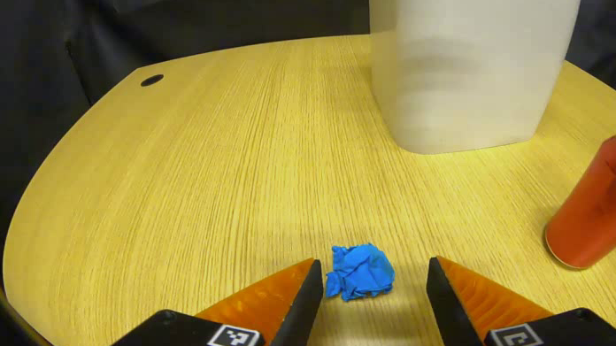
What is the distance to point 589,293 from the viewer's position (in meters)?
0.103

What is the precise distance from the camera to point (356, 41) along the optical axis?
52.9cm

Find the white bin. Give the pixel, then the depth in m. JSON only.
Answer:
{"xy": [465, 17], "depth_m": 0.140}

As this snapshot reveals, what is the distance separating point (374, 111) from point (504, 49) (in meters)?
0.167

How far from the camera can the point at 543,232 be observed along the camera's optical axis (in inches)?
5.99

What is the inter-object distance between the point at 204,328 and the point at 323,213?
0.455 ft

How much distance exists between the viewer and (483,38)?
15.0 cm

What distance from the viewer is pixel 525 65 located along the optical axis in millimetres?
161

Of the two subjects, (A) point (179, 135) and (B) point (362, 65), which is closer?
(A) point (179, 135)

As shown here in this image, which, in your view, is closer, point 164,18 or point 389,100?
point 389,100

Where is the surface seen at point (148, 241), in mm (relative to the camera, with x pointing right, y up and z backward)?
(-137, -65, -204)

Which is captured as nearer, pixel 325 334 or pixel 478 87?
pixel 325 334

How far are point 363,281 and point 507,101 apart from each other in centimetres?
20.1

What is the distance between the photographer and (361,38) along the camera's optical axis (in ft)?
1.777

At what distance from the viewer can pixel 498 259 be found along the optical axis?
0.149m

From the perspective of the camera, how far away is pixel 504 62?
0.530 ft

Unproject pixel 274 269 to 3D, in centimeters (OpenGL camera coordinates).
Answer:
(-2.5, -7.2, -17.7)

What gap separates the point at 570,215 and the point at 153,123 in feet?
1.513

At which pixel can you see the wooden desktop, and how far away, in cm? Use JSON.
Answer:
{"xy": [196, 164], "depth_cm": 27.2}
